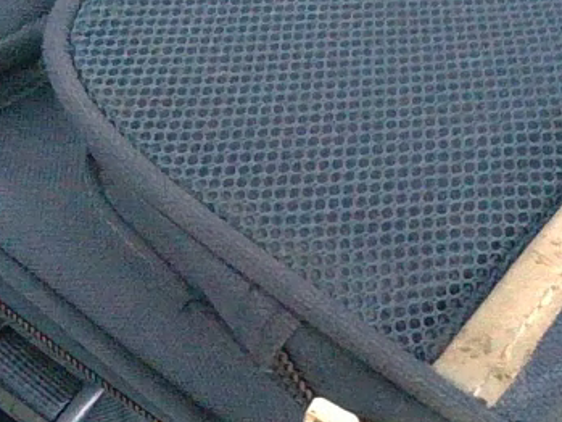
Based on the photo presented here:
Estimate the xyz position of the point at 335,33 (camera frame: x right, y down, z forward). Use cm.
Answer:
(1.1, -3.4, 12.4)

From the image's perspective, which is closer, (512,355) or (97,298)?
(512,355)

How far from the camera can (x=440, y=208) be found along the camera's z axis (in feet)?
0.335

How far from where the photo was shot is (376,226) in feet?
0.328

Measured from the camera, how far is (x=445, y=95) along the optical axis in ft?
0.377

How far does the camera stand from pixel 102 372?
0.364 feet

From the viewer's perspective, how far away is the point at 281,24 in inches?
4.91

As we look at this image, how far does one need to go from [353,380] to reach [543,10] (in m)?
0.084

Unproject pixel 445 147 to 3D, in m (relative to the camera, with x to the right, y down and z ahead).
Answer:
(0.028, -0.011, 0.109)

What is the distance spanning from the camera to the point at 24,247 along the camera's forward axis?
0.117 meters

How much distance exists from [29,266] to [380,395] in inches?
2.68

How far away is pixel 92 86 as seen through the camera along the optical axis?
11.4 centimetres

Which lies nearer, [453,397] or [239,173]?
[453,397]

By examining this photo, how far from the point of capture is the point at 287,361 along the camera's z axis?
9.2 centimetres

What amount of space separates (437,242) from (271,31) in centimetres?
5.4

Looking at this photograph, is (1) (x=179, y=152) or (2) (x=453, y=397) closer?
(2) (x=453, y=397)

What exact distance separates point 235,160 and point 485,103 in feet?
0.150

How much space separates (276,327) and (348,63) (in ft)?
0.176

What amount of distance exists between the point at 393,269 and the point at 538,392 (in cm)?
2.8

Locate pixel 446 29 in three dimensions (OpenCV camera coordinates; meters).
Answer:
(0.032, -0.035, 0.124)

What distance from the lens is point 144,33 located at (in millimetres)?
122
